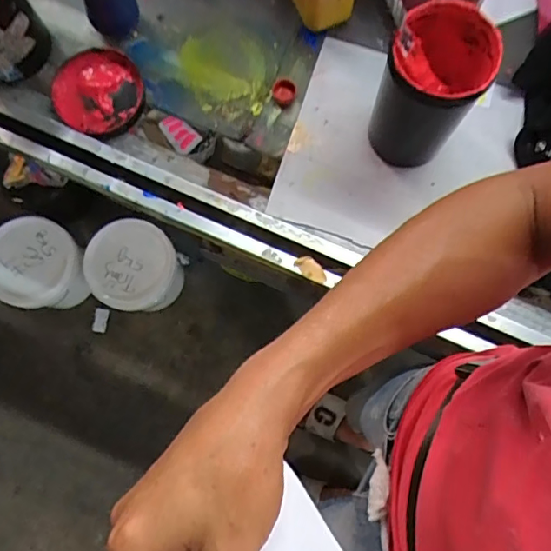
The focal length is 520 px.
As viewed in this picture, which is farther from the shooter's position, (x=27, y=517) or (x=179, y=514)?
(x=27, y=517)

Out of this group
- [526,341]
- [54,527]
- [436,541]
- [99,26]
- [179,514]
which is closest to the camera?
[179,514]

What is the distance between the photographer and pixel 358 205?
0.606 metres

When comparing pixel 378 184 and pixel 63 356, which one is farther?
pixel 63 356

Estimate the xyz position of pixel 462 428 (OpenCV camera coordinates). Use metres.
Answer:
(0.144, 0.117, 0.397)

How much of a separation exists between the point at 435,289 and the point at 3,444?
1311mm

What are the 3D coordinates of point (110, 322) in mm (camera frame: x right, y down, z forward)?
(-425, 122, 1336)

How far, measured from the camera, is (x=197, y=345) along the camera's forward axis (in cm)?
136.9

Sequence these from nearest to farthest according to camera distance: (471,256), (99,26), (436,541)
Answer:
(471,256)
(436,541)
(99,26)

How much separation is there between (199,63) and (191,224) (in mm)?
208

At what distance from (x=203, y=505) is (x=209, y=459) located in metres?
0.019

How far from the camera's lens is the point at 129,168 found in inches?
23.29

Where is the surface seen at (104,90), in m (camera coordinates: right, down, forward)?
(-0.207, -0.224, 0.628)

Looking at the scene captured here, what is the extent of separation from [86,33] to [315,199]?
0.352 meters

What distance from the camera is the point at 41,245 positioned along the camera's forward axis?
3.785 ft

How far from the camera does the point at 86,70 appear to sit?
0.622 metres

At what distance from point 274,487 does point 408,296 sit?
5.18 inches

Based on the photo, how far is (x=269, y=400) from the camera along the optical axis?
0.251m

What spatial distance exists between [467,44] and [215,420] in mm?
446

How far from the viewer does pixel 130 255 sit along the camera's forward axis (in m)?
1.176

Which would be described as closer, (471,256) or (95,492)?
(471,256)

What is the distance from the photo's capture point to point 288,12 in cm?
63.0

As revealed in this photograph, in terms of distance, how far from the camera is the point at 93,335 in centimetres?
134.2
